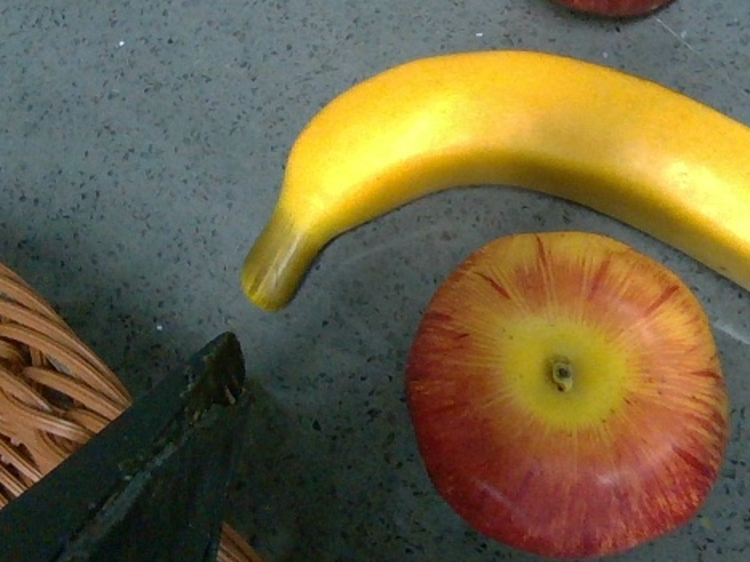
(1) With a gradient filter shading the upper part of the frame, which of the apple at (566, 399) or the yellow banana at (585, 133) receives heavier shading?
Solution: The yellow banana.
(2) Using a heat-style depth colormap where near is light and far is dark, would the yellow banana or the apple be the darker patch? Answer the yellow banana or the apple.
Solution: The yellow banana.
(3) To bring the camera into contact with one of the apple or the yellow banana, which needs less travel?
Solution: The apple.
(4) To group a napkin with the apple, which side of the photo, right or left, should it be placed on?
Solution: Right.
